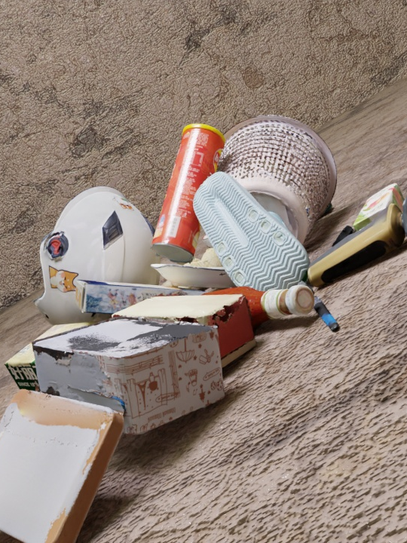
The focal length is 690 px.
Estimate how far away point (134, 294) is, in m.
1.03
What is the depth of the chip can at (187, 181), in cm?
108.5
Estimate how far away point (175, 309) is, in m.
0.79
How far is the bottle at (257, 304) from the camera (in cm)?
85.4
